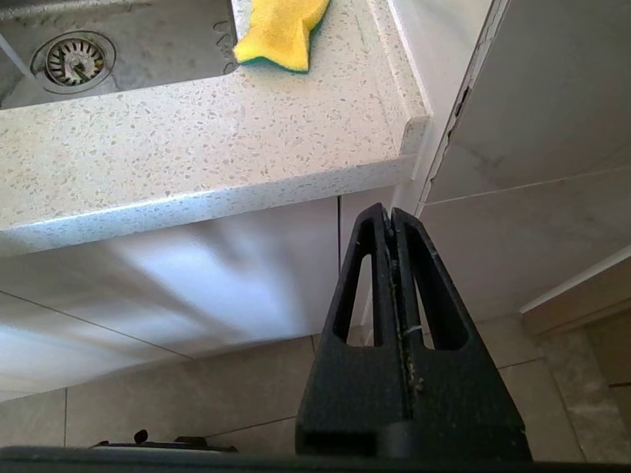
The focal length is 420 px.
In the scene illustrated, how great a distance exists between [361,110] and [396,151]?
0.043m

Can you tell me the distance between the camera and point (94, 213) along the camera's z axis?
12.01 inches

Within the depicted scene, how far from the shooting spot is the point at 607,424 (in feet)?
3.452

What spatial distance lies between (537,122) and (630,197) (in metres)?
0.289

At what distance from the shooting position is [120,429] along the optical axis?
3.662ft

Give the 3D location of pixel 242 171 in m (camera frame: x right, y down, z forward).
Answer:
(-0.052, -0.046, 0.307)

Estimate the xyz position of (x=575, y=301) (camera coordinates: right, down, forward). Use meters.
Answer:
(0.618, 0.156, 0.958)

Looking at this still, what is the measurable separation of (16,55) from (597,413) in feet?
4.889

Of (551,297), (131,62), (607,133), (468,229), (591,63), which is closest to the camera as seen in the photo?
(591,63)

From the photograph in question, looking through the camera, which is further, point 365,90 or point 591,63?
point 365,90

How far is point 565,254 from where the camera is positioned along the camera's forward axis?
67.7cm

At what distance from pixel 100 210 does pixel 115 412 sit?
102.3 centimetres

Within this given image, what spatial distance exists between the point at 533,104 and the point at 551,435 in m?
1.127

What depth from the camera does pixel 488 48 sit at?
19.9cm

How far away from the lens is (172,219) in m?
0.327

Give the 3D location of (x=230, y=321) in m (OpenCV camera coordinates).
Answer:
(-0.159, 0.160, 0.808)

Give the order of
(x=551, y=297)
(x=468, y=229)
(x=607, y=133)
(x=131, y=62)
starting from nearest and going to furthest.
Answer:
1. (x=607, y=133)
2. (x=468, y=229)
3. (x=131, y=62)
4. (x=551, y=297)

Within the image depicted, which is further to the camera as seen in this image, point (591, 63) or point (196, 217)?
point (196, 217)

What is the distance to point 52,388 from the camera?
45.25 inches

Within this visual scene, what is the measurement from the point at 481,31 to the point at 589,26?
0.179 ft

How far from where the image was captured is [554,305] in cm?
104.6

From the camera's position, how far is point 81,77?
690 millimetres

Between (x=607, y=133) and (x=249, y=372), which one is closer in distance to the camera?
(x=607, y=133)
